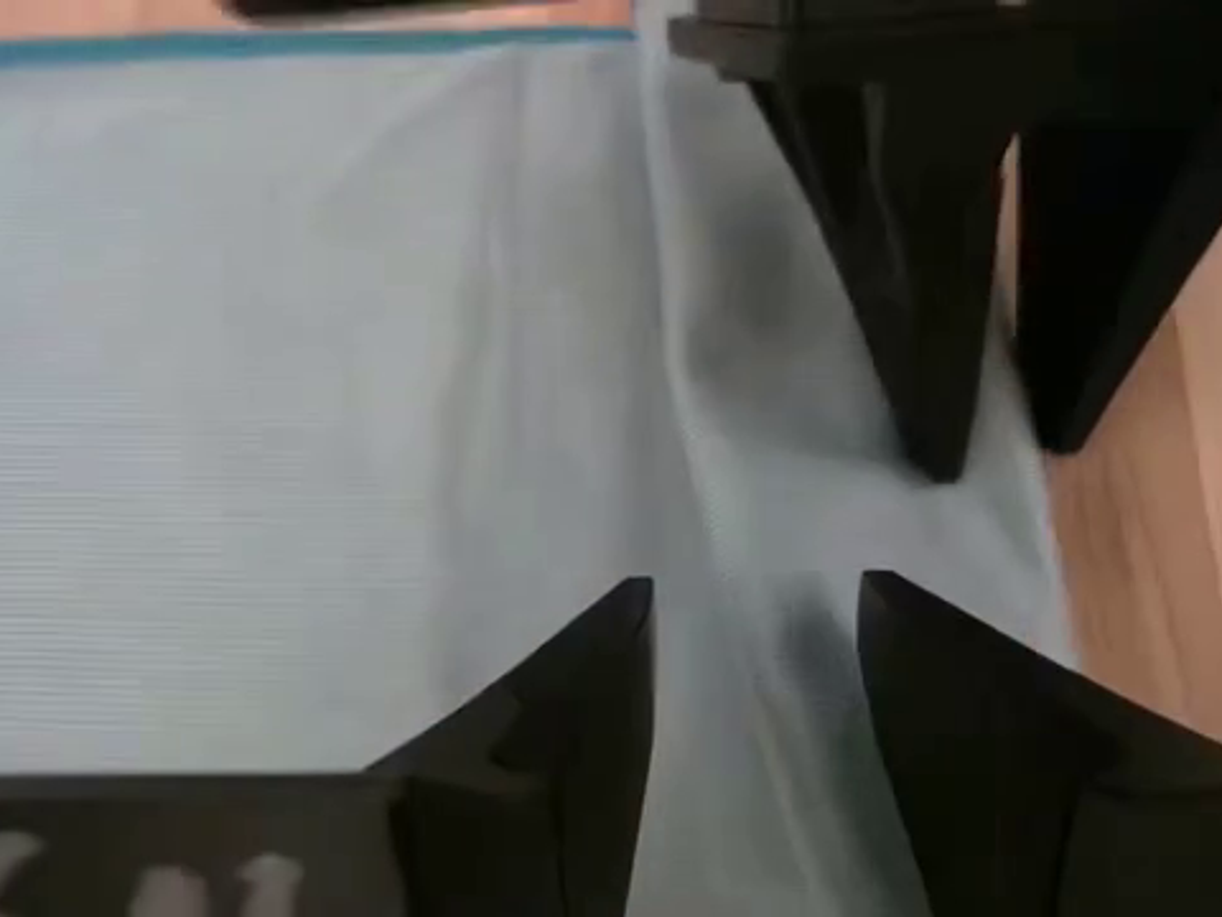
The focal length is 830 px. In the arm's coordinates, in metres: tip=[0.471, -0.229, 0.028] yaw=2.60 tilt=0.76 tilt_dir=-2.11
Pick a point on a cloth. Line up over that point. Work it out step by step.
Cloth: pixel (360, 355)
Going straight down, the gripper lands at: (739, 649)
Gap right in the picture ≈ -0.070 m
Gap up in the picture ≈ 0.055 m
Picture right, in the arm's axes = (cos(yaw), sin(yaw)) = (cos(2.60), sin(2.60)) = (-0.857, 0.516)
Picture up, in the arm's axes = (-sin(yaw), cos(yaw)) = (-0.516, -0.857)
Move = gap right × picture right + gap up × picture up = -0.070 × (-0.857, 0.516) + 0.055 × (-0.516, -0.857) = (0.032, -0.083) m
Target = tip + move = (0.471, -0.229) + (0.032, -0.083) = (0.503, -0.312) m
Length of the move = √(0.032² + (-0.083)²) = 0.089 m
Lined up before the move (within 0.02 m)? 0.089 ≥ 0.02, so no
